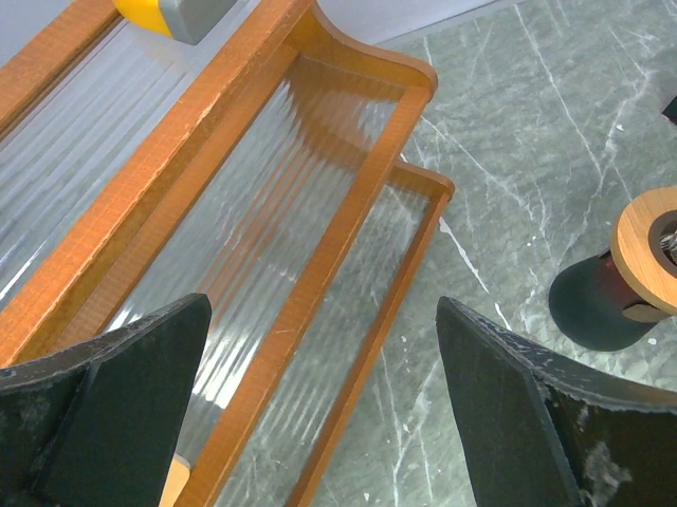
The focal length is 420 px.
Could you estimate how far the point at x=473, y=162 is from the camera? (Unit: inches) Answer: 19.5 inches
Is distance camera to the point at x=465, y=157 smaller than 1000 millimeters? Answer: yes
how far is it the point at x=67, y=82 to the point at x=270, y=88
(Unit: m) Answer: 0.190 meters
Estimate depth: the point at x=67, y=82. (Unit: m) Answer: 0.185 meters
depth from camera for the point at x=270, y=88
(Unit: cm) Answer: 35.2 centimeters
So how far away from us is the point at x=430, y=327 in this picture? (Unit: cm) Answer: 41.7 centimeters
